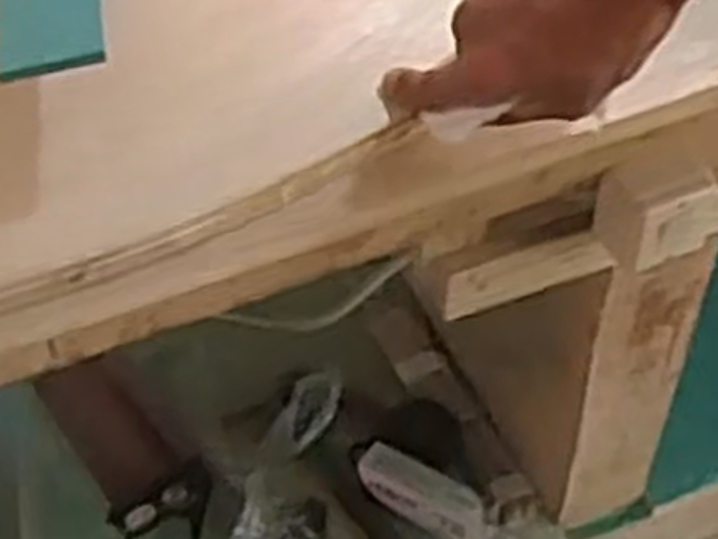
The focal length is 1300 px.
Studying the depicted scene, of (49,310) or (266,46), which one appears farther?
(266,46)

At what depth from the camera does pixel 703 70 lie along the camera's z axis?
69.2 centimetres

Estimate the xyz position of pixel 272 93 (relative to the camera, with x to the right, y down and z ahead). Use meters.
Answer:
(-0.045, -0.090, 0.674)

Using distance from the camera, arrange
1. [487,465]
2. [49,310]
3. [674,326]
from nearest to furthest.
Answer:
1. [49,310]
2. [674,326]
3. [487,465]

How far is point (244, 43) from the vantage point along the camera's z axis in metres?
0.694

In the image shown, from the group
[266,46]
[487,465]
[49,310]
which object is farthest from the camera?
[487,465]

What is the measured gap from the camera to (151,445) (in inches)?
49.06

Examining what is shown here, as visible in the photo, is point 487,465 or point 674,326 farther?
point 487,465

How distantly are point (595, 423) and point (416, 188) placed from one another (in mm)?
470

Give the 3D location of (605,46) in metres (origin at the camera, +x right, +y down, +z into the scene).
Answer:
(0.104, -0.094, 0.569)

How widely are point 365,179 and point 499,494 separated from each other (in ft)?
2.037

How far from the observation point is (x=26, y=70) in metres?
0.583

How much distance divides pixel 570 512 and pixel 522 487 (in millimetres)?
52

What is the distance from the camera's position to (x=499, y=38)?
0.580 metres

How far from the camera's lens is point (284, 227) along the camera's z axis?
2.093ft

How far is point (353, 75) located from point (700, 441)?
666 mm

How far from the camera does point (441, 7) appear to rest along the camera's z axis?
2.318 feet

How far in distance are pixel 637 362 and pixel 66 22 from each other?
57.4 cm

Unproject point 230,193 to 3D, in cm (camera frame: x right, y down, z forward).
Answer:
(-6.3, -3.7, 63.5)

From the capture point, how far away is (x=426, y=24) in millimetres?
701

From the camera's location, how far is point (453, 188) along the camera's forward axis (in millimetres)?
665

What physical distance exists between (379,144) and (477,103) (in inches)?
2.43
